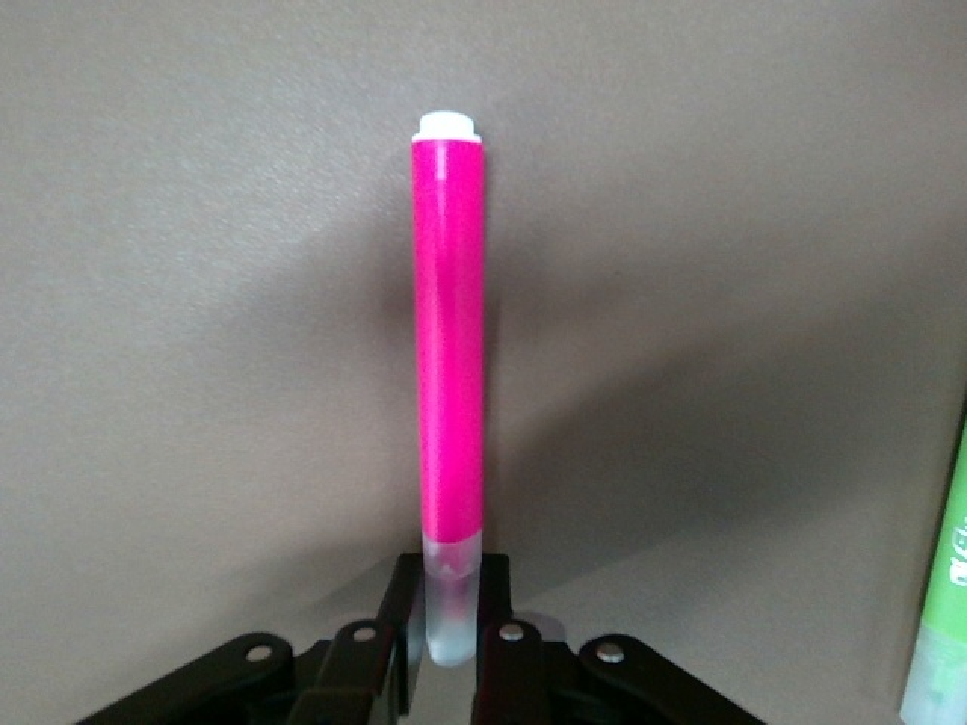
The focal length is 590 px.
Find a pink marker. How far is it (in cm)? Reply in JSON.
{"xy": [447, 150], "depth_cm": 11.8}
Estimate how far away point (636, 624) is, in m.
0.17
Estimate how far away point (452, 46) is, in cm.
12.9
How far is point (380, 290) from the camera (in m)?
0.14
